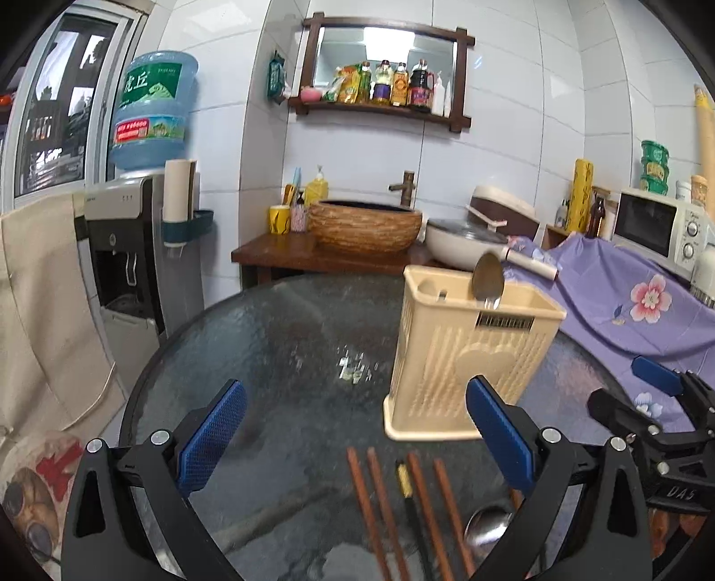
Camera distance of pixel (460, 155)?
Answer:
about 101.2 centimeters
Camera distance of pixel (469, 454)?
Answer:
about 23.0 centimeters
Camera distance of pixel (490, 403)?
Answer:
about 8.5 centimeters
Camera distance of pixel (442, 454)?
Answer:
about 23.2 centimeters
